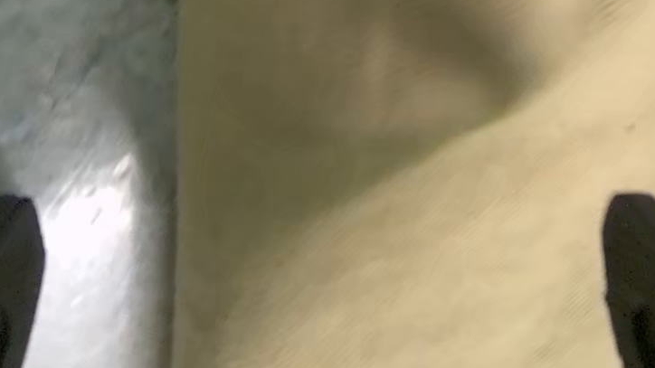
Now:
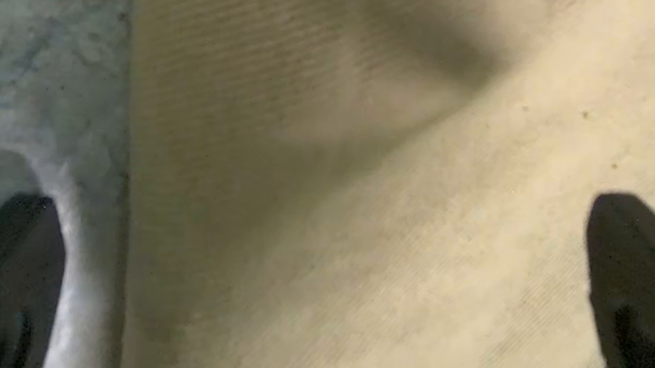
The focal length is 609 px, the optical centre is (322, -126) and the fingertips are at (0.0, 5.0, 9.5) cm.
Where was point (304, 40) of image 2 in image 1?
[332, 64]
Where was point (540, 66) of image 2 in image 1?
[577, 83]
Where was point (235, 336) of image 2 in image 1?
[271, 333]
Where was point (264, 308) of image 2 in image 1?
[297, 308]
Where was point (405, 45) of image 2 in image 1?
[433, 68]
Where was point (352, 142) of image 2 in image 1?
[381, 156]
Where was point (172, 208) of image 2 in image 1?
[211, 214]
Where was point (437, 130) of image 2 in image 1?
[468, 145]
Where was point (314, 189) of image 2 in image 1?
[344, 199]
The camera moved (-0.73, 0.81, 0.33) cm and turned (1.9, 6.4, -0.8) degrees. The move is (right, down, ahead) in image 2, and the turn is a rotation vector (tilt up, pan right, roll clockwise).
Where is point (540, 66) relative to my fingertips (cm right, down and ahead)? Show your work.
In image 1: (577, 83)
Lens distortion: small
Corrected for the turn = (577, 83) rotated by (-1.9, -6.4, 0.8) degrees = (500, 100)
Disparity in x = 500 - 540 = -40 px
Pixels from centre = 500 - 322 = 178 px
Depth = (focal length × move right - pixels from centre × move ahead) / disparity = (609 × (-0.73) - 178 × 0.33) / (-40) = (-444.57 - 58.74) / (-40) = -503.31 / (-40) = 12.6 cm
Right of the camera ≈ 4.5 cm
Down from the camera ≈ 3.7 cm
Offset = (right, down, depth) - fingertips = (4.5, 3.7, 12.6) - (0.0, 5.0, 9.5) = (4.5, -1.3, 3.1) cm
Between the fingers? no
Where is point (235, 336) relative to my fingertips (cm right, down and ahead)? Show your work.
In image 1: (271, 333)
Lens distortion: small
Corrected for the turn = (271, 333) rotated by (-1.9, -6.4, 0.8) degrees = (192, 372)
Disparity in x = 192 - 235 = -43 px
Pixels from centre = 192 - 322 = -130 px
Depth = (focal length × move right - pixels from centre × move ahead) / disparity = (609 × (-0.73) - (-130) × 0.33) / (-43) = (-444.57 - (-42.9)) / (-43) = -401.67 / (-43) = 9.3 cm
Right of the camera ≈ -1.3 cm
Down from the camera ≈ 6.7 cm
Offset = (right, down, depth) - fingertips = (-1.3, 6.7, 9.3) - (0.0, 5.0, 9.5) = (-1.3, 1.7, -0.2) cm
Between the fingers? maybe
